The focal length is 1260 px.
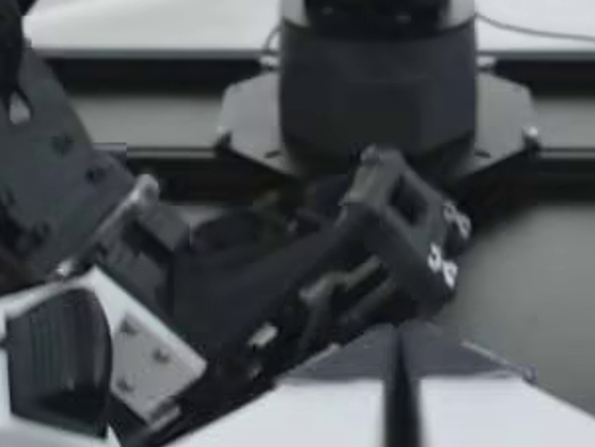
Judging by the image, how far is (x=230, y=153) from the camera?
77.6 centimetres

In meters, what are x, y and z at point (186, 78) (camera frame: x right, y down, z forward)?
(-0.079, -0.104, 0.925)

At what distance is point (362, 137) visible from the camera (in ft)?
2.464

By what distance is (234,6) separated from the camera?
41.66 inches

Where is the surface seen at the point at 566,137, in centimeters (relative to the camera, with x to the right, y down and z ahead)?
(17.6, -5.7, 82.1)

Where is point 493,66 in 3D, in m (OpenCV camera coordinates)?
(0.140, -0.113, 0.903)

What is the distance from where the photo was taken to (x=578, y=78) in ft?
2.948

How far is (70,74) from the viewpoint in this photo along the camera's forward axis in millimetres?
933

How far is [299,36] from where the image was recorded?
0.751 meters

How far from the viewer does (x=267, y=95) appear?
83.5cm

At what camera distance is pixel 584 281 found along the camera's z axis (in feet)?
2.181

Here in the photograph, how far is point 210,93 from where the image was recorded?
2.961 feet
